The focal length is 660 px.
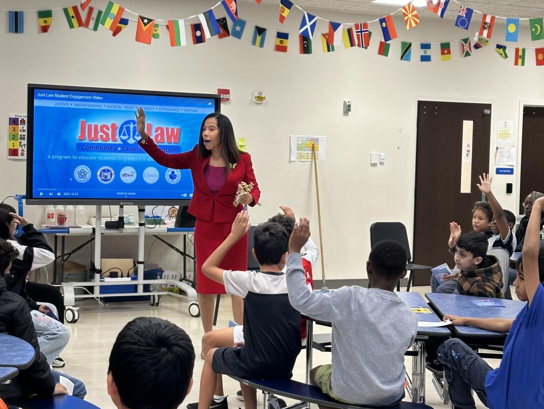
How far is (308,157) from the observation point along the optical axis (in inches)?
270

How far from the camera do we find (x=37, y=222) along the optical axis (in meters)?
5.96

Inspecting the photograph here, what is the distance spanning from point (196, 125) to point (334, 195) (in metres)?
1.95

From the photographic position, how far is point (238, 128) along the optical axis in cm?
659

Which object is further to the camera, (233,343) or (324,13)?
(324,13)

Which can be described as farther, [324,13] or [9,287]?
[324,13]

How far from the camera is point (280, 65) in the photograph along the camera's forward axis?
673cm

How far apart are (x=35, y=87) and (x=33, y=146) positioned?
1.54ft

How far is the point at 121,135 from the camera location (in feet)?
18.0

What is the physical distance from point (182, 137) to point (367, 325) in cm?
367

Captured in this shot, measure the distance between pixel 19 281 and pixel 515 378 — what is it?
8.47 feet

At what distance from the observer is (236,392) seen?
372 centimetres

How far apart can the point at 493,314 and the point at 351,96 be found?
14.6 feet

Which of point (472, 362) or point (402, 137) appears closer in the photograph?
point (472, 362)

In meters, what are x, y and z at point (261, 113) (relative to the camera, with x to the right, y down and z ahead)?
(-0.10, -0.92, 6.67)

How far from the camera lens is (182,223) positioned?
606cm

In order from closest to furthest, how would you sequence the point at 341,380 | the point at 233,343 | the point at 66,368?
the point at 341,380 < the point at 233,343 < the point at 66,368

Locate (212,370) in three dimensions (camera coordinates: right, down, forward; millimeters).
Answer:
(-260, 726, 2879)

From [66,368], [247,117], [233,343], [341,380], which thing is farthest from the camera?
[247,117]

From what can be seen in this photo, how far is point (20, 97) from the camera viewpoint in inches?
232

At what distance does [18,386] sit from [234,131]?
4.60m

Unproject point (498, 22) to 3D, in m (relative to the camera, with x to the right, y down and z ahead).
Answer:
(2.52, -2.02, 7.30)

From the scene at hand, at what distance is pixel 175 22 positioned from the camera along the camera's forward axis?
5535 millimetres
